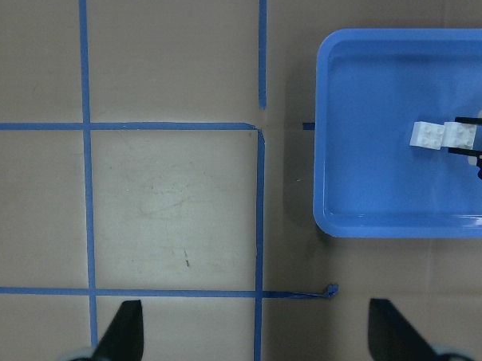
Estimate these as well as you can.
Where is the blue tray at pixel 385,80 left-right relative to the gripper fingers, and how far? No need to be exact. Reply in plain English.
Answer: 193 mm right or so.
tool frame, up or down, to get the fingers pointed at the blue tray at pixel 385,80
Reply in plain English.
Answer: It's up in the gripper's frame.
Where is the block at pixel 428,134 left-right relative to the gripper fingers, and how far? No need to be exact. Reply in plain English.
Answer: 244 mm right or so.
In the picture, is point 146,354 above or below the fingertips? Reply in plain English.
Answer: Point 146,354 appears below the fingertips in the picture.
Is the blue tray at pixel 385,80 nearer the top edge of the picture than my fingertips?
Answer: Yes.
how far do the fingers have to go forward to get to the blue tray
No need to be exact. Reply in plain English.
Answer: Still 352 mm.
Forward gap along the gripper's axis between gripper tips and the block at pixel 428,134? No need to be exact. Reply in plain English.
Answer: 331 mm forward.
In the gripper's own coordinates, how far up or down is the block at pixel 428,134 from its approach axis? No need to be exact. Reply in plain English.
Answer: It's 69 mm up.
